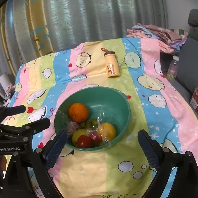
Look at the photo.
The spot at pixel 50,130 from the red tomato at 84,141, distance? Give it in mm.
177 mm.

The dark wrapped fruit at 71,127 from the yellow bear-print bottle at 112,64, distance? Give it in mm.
368 mm.

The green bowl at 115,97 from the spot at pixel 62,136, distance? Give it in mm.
220 mm.

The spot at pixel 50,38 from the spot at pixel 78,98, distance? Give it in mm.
956 mm.

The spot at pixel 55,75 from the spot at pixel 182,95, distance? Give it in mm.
793 mm.

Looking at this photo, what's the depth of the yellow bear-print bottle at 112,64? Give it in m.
0.468 m.

